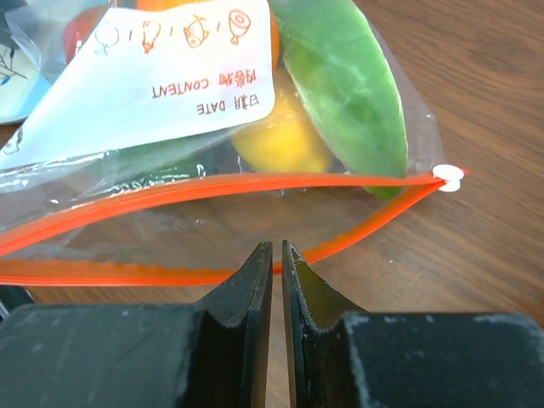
Operator: Can you tell how far the green pod at (340, 76) is from the camera? A rough figure will do. Write numbers in words.
Robot: Twenty centimetres.
Operator: Can you tell how far the point at (509, 32) is from the camera? A rough figure will do. Write numbers in words.
Robot: Twenty-four centimetres.
Operator: Can you tell how far the white label at (161, 76) is from the camera? A rough figure will do. Write numbers in words.
Robot: Seventeen centimetres.
Operator: Can you tell how far the yellow lemon at (280, 136) is from the camera? A rough figure will do. Write numbers in words.
Robot: Twenty-one centimetres.
Operator: Can you tell how far the point at (189, 222) is from the camera? A rough figure will do. Write numbers in words.
Robot: Twenty-six centimetres.
